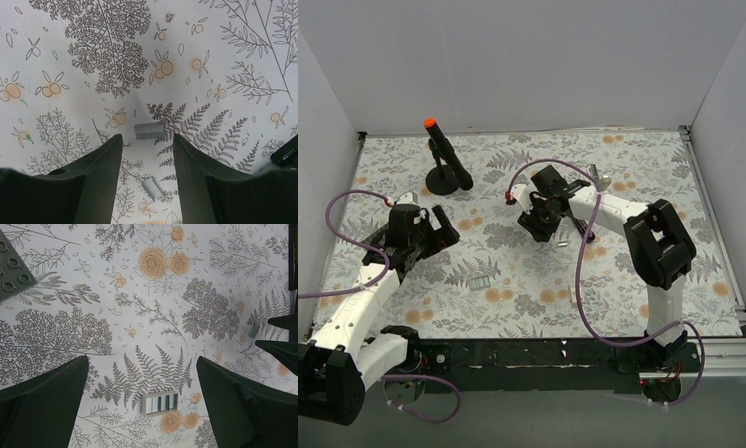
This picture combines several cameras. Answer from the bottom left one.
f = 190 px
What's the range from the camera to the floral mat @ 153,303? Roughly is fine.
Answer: 25 cm from the camera.
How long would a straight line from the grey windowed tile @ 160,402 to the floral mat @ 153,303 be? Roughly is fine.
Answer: Somewhere around 14 cm.
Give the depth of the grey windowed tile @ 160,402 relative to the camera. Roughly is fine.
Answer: Around 27 cm.
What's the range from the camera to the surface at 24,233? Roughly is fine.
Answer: Depth: 18 cm.
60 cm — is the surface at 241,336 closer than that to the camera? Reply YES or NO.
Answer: YES
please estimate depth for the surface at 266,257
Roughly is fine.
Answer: Approximately 34 cm.
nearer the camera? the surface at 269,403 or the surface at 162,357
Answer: The surface at 269,403 is nearer.
